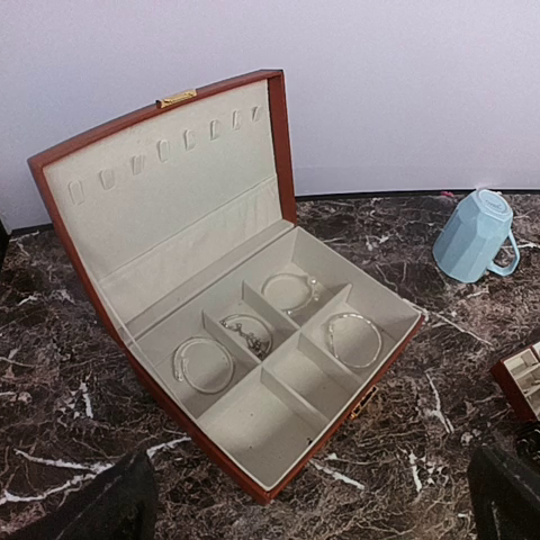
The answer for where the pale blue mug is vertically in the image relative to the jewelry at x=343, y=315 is up.
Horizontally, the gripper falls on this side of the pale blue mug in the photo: left
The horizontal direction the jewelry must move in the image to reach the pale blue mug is right.
